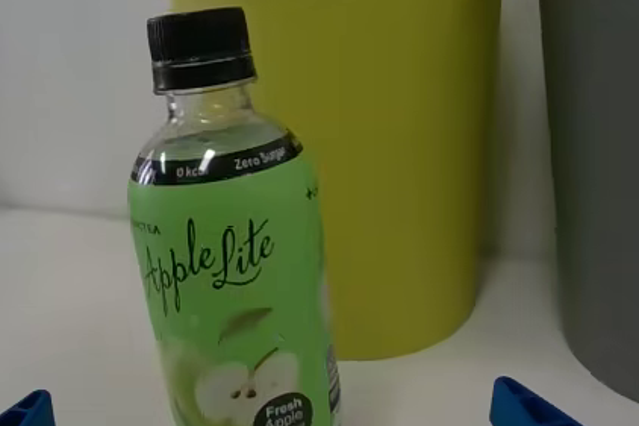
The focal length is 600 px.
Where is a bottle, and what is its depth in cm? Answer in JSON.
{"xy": [226, 225], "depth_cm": 16.7}
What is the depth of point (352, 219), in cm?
32.7
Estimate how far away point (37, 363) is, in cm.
40.8
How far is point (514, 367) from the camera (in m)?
0.335
